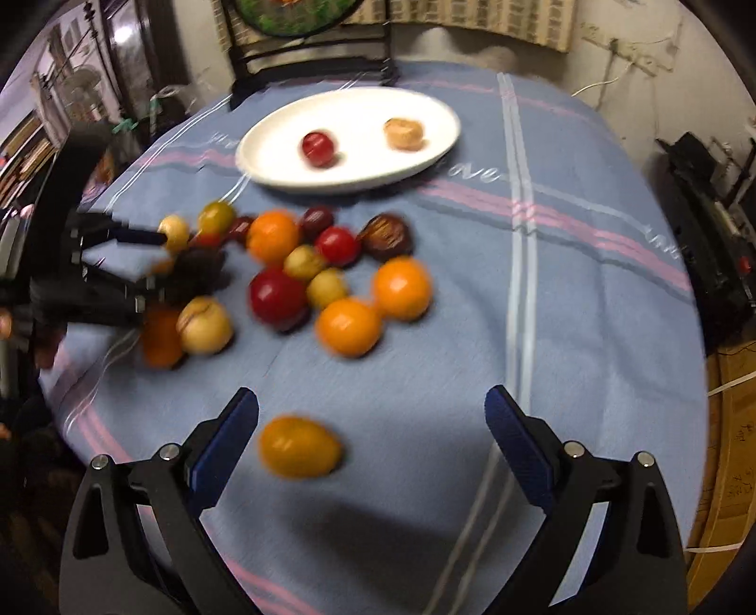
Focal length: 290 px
nearest to cam (the red fruit seen at (337, 244)|the white oval plate) = the red fruit
the red fruit seen at (337, 244) est. width = 31 mm
